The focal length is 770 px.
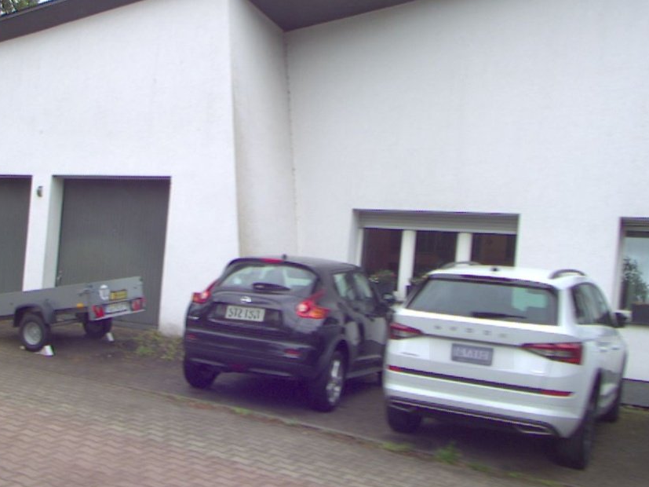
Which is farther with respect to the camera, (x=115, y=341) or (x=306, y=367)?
(x=115, y=341)

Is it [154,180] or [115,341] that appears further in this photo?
[154,180]

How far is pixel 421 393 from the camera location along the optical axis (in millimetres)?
6685

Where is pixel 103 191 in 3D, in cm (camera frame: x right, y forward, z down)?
(-358, 1231, -82)

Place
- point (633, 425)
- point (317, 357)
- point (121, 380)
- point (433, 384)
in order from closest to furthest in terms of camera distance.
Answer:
point (433, 384) < point (317, 357) < point (121, 380) < point (633, 425)

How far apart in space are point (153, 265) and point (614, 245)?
6.58m

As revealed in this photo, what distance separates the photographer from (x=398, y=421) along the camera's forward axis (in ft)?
24.4

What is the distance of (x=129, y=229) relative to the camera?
12.0 m

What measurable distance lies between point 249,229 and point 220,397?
3.52m

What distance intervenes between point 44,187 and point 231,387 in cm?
550

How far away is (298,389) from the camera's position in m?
9.27

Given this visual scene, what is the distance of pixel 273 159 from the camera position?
12143 millimetres

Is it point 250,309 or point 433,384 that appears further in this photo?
point 250,309

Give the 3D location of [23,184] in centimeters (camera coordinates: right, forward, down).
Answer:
(-520, 1296, -99)

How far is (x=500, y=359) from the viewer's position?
6468 millimetres

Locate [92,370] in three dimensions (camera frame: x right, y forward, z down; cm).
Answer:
(-275, 884, 144)

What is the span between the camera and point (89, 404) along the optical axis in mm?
6992

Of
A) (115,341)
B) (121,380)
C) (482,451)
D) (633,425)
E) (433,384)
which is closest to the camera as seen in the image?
(433,384)

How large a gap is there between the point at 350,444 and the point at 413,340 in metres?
1.07

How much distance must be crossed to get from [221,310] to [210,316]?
0.14 metres

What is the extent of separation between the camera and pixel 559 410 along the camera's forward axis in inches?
252

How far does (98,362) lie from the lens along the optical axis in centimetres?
930

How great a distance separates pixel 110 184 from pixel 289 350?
6162 mm
